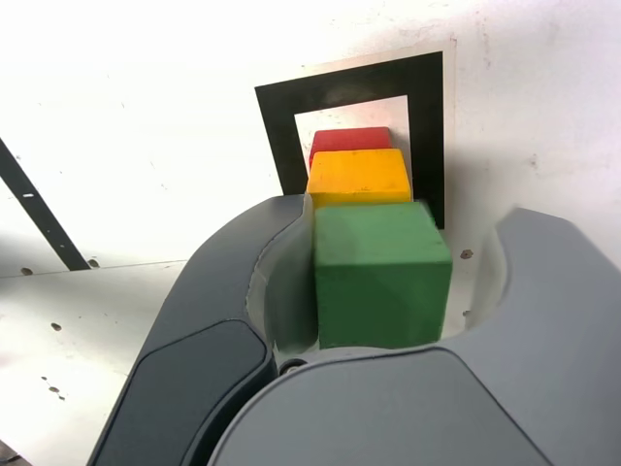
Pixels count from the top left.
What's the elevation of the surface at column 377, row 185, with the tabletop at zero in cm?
7.6 centimetres
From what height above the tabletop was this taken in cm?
20.8 centimetres
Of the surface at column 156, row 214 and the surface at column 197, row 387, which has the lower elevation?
The surface at column 156, row 214
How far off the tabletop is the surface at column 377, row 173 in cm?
6.6 centimetres
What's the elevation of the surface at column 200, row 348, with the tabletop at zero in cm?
16.5 centimetres
